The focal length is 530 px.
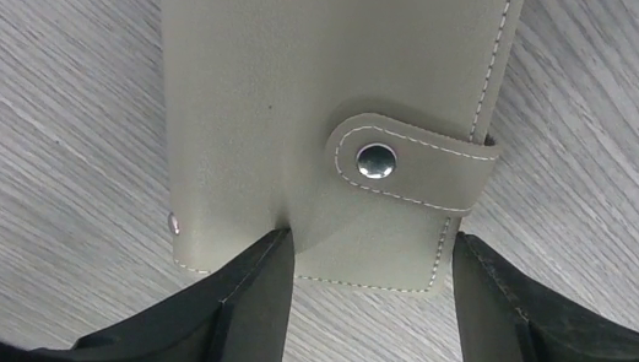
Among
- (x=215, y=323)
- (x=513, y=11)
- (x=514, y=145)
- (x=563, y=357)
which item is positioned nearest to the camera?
(x=563, y=357)

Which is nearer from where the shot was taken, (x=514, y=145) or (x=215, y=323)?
(x=215, y=323)

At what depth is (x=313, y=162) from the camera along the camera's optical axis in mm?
138

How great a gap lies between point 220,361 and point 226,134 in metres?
0.069

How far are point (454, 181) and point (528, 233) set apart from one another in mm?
42

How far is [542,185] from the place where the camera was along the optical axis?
148 mm

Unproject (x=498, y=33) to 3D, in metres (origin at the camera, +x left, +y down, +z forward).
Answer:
(-0.040, -0.033, 0.114)

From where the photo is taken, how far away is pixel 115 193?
0.169 metres

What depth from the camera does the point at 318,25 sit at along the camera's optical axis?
4.68 inches

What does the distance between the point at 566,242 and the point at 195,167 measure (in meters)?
0.112

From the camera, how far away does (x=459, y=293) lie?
0.128 metres

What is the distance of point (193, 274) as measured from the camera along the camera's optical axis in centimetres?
18.4

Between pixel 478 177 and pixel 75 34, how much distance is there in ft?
0.361

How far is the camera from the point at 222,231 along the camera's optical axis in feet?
0.511

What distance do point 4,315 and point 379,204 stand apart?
0.501 feet

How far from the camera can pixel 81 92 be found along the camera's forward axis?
152mm

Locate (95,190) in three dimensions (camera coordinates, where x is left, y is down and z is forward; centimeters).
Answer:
(6.8, 0.3, 17.0)

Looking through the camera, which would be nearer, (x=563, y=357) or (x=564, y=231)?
(x=563, y=357)

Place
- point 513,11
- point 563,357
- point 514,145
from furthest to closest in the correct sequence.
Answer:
point 514,145, point 513,11, point 563,357

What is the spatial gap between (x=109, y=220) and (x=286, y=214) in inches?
2.48

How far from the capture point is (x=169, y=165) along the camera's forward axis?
15.1 cm

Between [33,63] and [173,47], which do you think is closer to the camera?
[173,47]

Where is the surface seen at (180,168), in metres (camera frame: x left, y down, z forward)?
(0.037, -0.003, 0.147)
